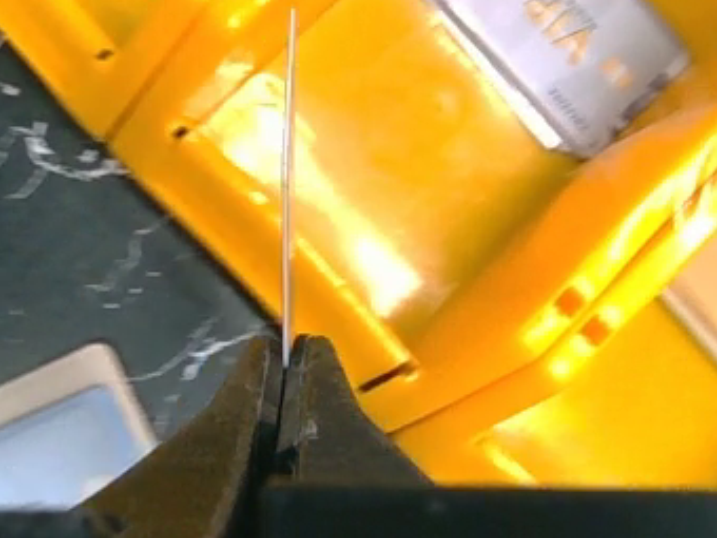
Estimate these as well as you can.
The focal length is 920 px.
<question>i need the depth for point column 235, row 100
Answer in a sentence.</question>
<answer>That's 11.1 in.</answer>
<question>Give me the direct distance from point column 106, row 228 to point column 91, row 393. Tell me briefly.</question>
<answer>2.1 in or so.</answer>
<question>How far from point column 319, row 222 is point column 235, row 100? Tell me briefly.</question>
<answer>Best guess: 1.9 in.</answer>
<question>the depth at point column 688, row 150? Tell me briefly.</question>
<answer>Somewhere near 9.6 in.</answer>
